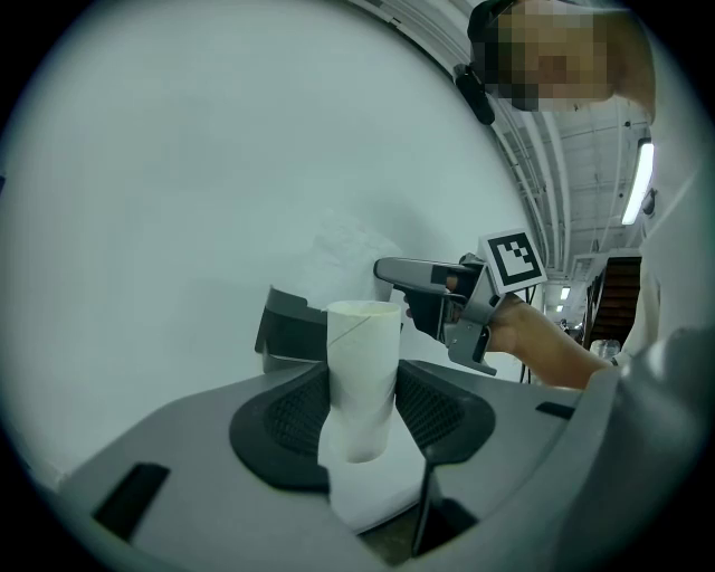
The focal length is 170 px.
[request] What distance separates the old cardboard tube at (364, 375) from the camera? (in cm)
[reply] around 8.0 centimeters
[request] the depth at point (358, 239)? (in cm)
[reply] around 17.8 centimeters
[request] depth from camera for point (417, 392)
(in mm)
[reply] around 71 millimeters
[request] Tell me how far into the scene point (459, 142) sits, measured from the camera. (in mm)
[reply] around 504 millimeters
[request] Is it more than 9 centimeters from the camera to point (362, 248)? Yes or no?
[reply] yes
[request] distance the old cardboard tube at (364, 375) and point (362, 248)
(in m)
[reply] around 0.132 meters
